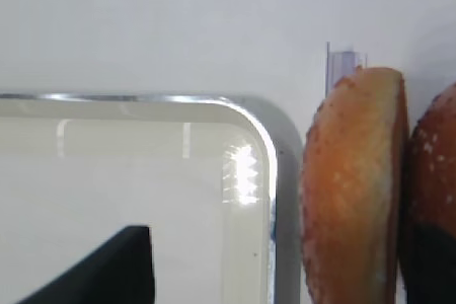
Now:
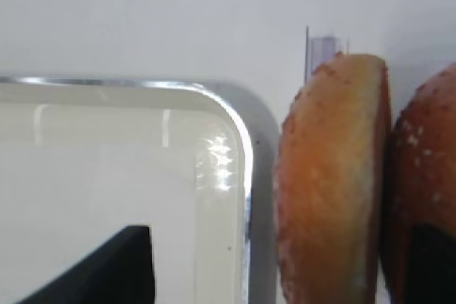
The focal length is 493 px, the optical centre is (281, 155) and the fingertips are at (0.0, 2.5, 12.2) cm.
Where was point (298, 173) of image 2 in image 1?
[322, 178]
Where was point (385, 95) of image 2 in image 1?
[402, 105]
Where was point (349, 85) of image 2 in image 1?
[368, 97]
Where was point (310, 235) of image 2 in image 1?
[333, 233]
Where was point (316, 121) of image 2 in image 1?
[338, 129]
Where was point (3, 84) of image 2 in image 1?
[27, 101]
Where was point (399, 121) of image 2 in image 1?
[416, 129]
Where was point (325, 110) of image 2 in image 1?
[346, 120]
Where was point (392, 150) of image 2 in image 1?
[409, 156]
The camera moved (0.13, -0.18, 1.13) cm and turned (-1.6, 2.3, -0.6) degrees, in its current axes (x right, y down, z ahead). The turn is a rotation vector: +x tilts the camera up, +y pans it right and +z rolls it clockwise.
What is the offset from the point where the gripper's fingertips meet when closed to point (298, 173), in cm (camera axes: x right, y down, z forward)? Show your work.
Match in image 1: (322, 178)
Lens distortion: small
Without the rotation = (322, 178) rotated by (1.6, -2.3, 0.6) degrees = (302, 164)
Disparity in y = 164 - 173 = -9 px, too small to triangulate
Depth by eye ~ 11.4 cm
Right of the camera = (x - centre x) * depth / focal length = (298 - 281) * 11.4 / 493 = 0.4 cm
Down from the camera = (y - centre y) * depth / focal length = (173 - 155) * 11.4 / 493 = 0.4 cm
Offset = (right, down, depth) - fingertips = (0.4, 0.4, 11.4) - (0.0, 2.5, 12.2) = (0.4, -2.1, -0.8) cm
Would the fingertips close on that exact spot? no
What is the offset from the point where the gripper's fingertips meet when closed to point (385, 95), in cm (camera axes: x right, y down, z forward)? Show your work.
Match in image 1: (402, 105)
Lens distortion: small
Without the rotation = (402, 105) rotated by (1.6, -2.3, 0.6) degrees = (382, 93)
Disparity in x = 382 - 385 = -3 px, too small to triangulate
Depth by eye ~ 12.9 cm
Right of the camera = (x - centre x) * depth / focal length = (385 - 281) * 12.9 / 493 = 2.7 cm
Down from the camera = (y - centre y) * depth / focal length = (95 - 155) * 12.9 / 493 = -1.6 cm
Offset = (right, down, depth) - fingertips = (2.7, -1.6, 12.9) - (0.0, 2.5, 12.2) = (2.7, -4.1, 0.7) cm
Would the fingertips close on that exact spot? no
